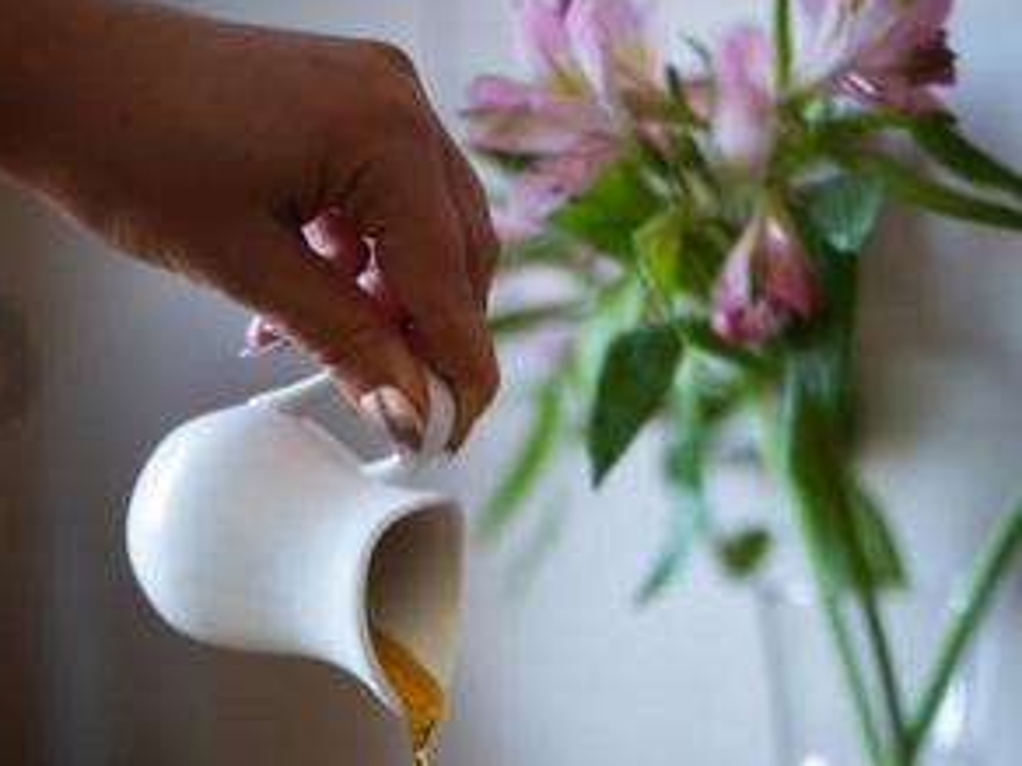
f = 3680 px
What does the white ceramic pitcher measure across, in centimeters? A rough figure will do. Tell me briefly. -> 7 centimeters, roughly.
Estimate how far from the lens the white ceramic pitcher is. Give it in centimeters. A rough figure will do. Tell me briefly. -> About 94 centimeters.
